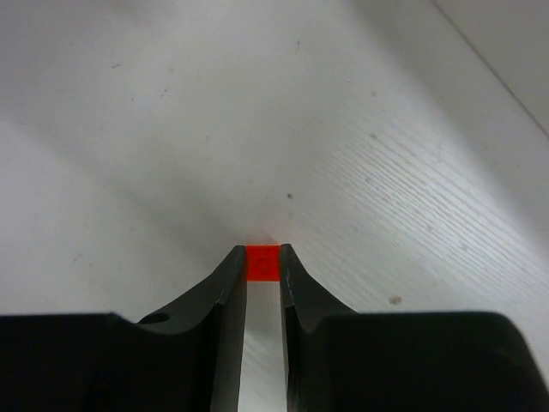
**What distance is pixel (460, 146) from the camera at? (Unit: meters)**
around 0.157 m

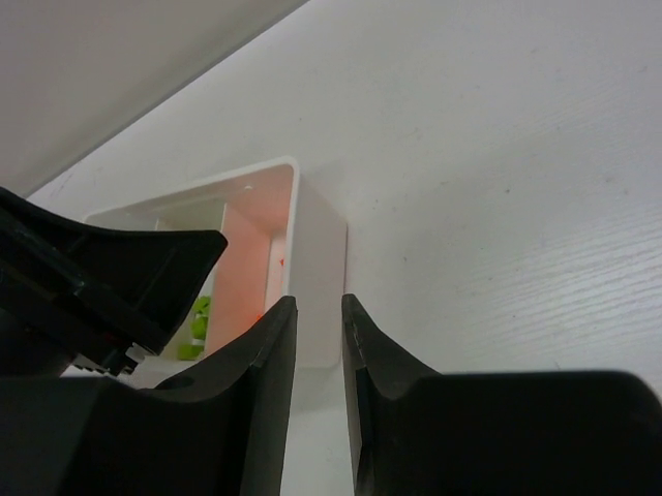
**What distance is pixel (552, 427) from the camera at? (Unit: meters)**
around 0.031 m

